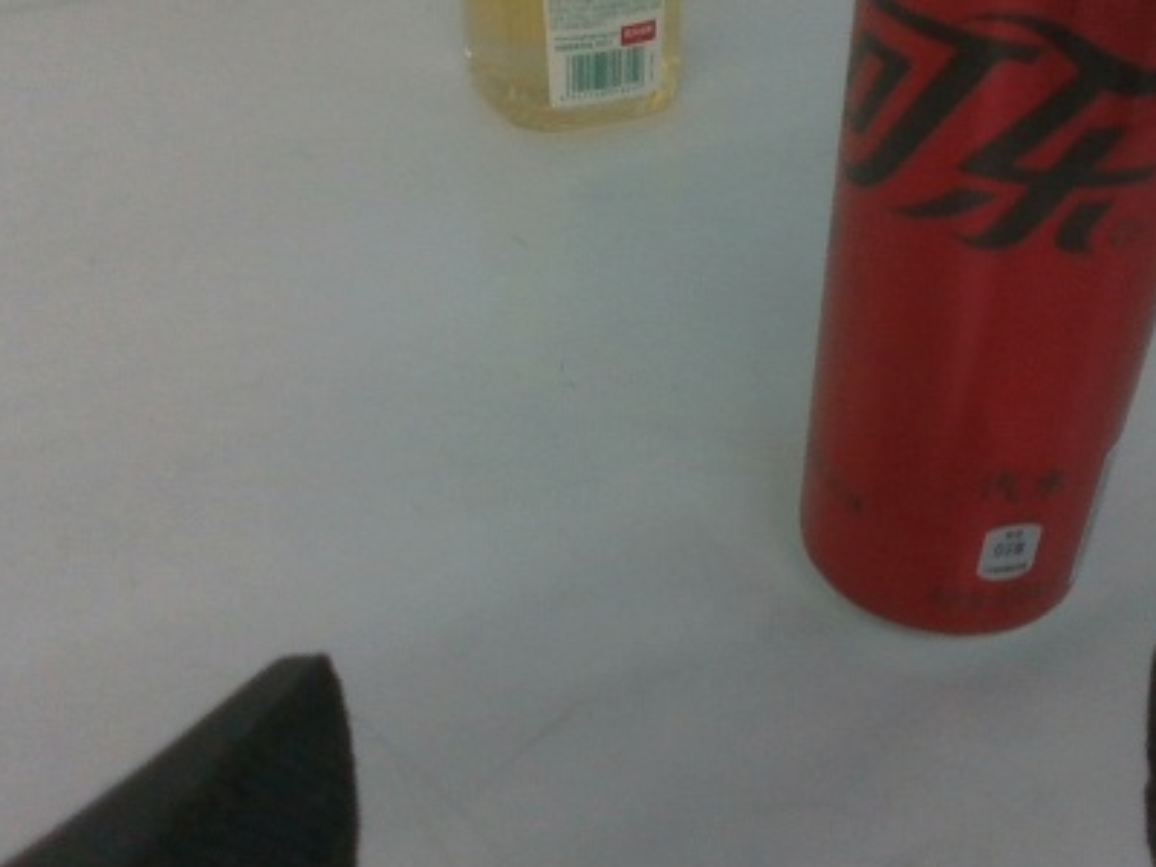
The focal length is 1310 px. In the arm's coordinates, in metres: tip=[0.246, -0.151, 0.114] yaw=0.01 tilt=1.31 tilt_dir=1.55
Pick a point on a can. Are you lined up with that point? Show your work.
Can: at (1018, 258)
Where the gripper would land, going straight down: below the picture
Error right in the picture: about 0.042 m
Error up in the picture: about 0.089 m
Picture right, in the arm's axes = (cos(yaw), sin(yaw)) = (cos(0.01), sin(0.01)) = (1.000, 0.010)
Picture up, in the arm's axes = (-sin(yaw), cos(yaw)) = (-0.010, 1.000)
Move = error right * picture right + error up * picture up = 0.042 * (1.000, 0.010) + 0.089 * (-0.010, 1.000) = (0.041, 0.089) m
Target = tip + move = (0.246, -0.151) + (0.041, 0.089) = (0.287, -0.062) m
Distance to move = sqrt(0.041^2 + 0.089^2) = 0.098 m
Lined up (within 0.02 m)? 0.098 >= 0.02, so no
